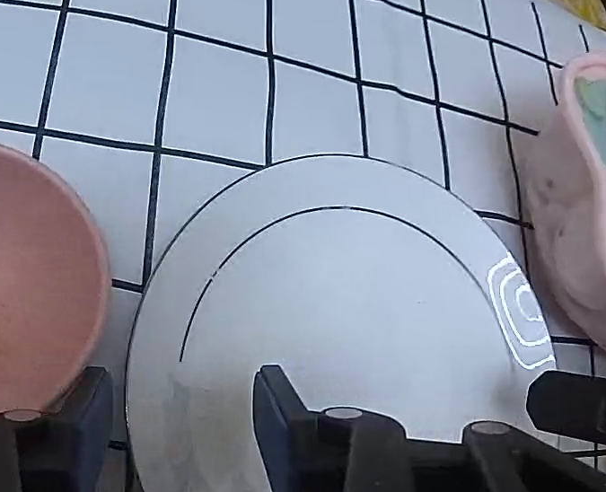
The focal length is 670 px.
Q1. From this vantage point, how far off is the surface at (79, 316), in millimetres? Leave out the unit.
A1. 160

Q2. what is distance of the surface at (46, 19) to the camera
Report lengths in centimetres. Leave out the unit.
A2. 21.3

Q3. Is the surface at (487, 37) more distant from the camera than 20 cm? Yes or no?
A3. Yes.

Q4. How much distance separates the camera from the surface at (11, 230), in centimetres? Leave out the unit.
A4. 16.1

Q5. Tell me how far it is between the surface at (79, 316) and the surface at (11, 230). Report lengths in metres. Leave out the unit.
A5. 0.029

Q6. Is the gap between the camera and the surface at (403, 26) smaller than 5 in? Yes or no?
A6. No.

